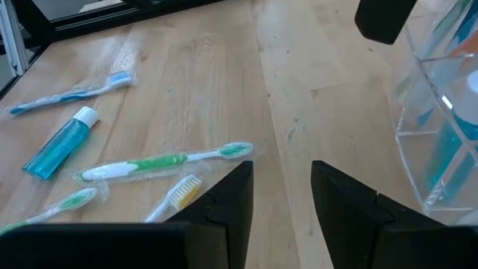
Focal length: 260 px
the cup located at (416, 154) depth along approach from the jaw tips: 0.093 metres
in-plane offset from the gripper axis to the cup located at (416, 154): right by 0.119 metres / down by 0.039 metres
